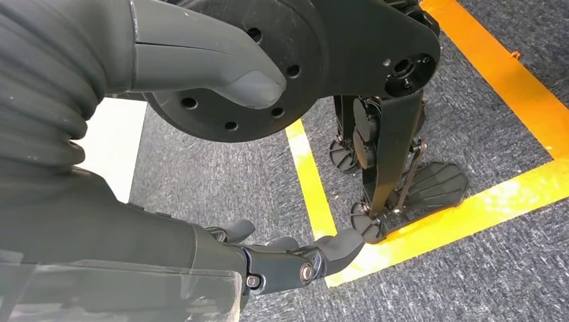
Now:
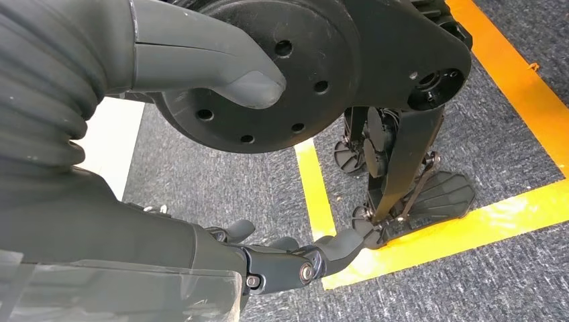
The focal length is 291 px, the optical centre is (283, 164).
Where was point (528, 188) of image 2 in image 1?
[519, 172]
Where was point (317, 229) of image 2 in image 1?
[317, 229]
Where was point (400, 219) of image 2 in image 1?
[396, 211]
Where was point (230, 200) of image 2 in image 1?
[231, 207]
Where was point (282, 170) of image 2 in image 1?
[281, 174]
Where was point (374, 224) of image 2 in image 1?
[372, 218]
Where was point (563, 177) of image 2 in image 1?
[552, 158]
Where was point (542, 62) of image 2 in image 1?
[523, 50]
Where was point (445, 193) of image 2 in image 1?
[439, 183]
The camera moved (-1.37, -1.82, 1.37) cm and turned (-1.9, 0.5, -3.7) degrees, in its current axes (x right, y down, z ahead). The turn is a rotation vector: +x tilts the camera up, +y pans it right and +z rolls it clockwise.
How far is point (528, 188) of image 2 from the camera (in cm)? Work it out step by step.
Same point in image 1: (519, 172)
Lens distortion: small
Without the rotation = (519, 172) rotated by (1.9, -0.5, 3.7) degrees = (514, 177)
Disparity in x = 514 - 528 = -14 px
Pixels from centre = 514 - 283 = 231 px
Depth = (focal length × move right - pixels from centre × move ahead) / disparity = (291 × (-1.37) - 231 × 1.37) / (-14) = (-398.67 - 316.47) / (-14) = -715.14 / (-14) = 51.1 cm
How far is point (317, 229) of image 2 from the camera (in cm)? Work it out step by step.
Same point in image 1: (317, 229)
Lens distortion: small
Without the rotation = (317, 229) rotated by (1.9, -0.5, 3.7) degrees = (310, 221)
Disparity in y = 221 - 229 = -8 px, too small to triangulate
Depth ≈ 72.2 cm
